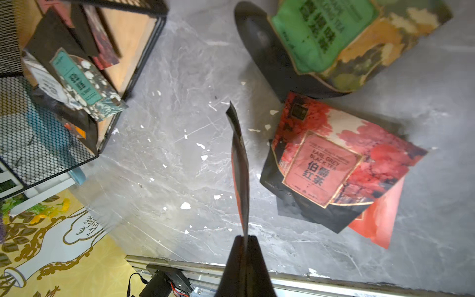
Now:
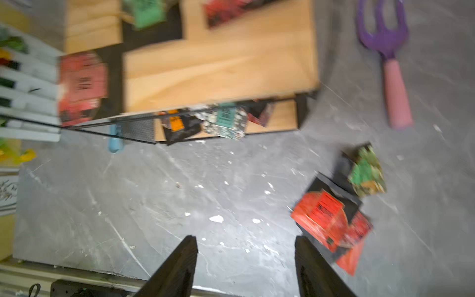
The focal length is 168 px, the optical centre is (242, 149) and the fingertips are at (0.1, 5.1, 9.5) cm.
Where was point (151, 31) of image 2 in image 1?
out of view
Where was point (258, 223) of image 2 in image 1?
[221, 199]
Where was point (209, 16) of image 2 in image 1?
out of view
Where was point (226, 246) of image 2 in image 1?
[210, 229]
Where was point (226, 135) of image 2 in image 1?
[111, 110]
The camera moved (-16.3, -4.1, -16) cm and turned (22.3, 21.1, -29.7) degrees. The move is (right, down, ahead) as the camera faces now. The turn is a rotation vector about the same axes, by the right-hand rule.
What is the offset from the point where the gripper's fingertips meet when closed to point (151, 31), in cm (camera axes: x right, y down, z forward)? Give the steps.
Same point in image 1: out of view, so can't triangulate
Depth: about 17.6 cm
Right of the camera: about -9.7 cm
Down from the camera: about -11.6 cm
Offset = (right, down, depth) - fingertips = (-9.7, -11.6, 17.6) - (0.1, 5.1, 9.5) = (-9.8, -16.7, 8.1) cm
If I closed now, would that point be between the fingertips? no
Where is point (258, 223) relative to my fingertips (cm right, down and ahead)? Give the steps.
Same point in image 1: (221, 199)
Lens distortion: small
Without the rotation = (221, 199) rotated by (-22.3, -21.1, 29.7) degrees = (86, 253)
Disparity in x = 86 - 258 = -172 px
Pixels from centre = 86 - 242 = -156 px
Depth = (focal length * move right - pixels from centre * move ahead) / disparity = (168 * (-16.3) - (-156) * (-16)) / (-172) = (-2738.4 - 2496) / (-172) = -5234.4 / (-172) = 30.4 cm
Right of the camera: about 2.9 cm
Down from the camera: about 12.6 cm
Offset = (right, down, depth) - fingertips = (2.9, 12.6, 30.4) - (0.1, 5.1, 9.5) = (2.8, 7.5, 20.9) cm
If I closed now, would that point be between the fingertips? no
